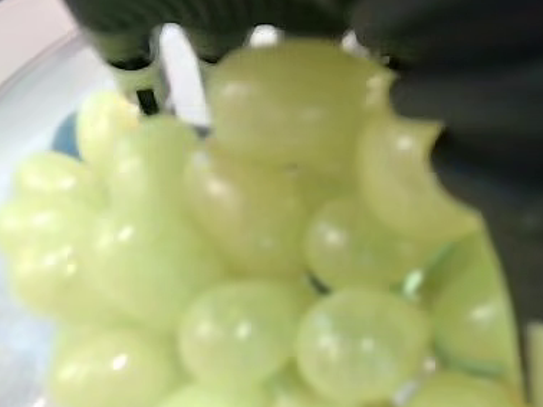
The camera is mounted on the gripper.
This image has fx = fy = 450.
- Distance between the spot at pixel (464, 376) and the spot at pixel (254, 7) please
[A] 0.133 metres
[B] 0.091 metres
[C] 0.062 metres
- B
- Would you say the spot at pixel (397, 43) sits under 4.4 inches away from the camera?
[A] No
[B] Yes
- B
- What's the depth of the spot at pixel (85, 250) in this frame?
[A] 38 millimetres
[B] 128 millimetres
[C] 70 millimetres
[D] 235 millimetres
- B
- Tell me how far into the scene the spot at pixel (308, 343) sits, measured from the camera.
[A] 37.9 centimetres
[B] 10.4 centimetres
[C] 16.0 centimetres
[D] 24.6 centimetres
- B
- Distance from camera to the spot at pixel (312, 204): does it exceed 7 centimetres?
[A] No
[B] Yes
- B
